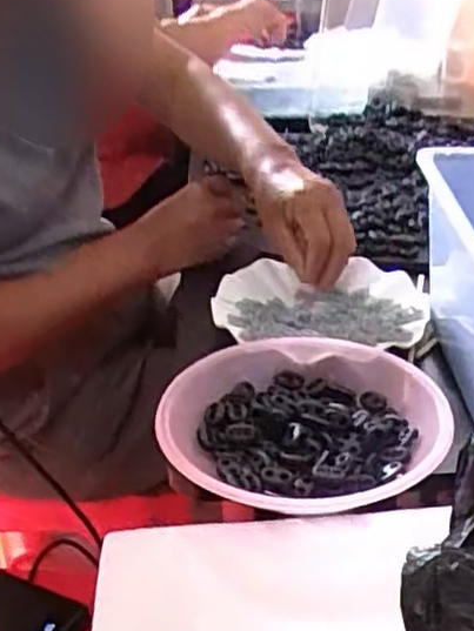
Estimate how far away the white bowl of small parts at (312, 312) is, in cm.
67.9
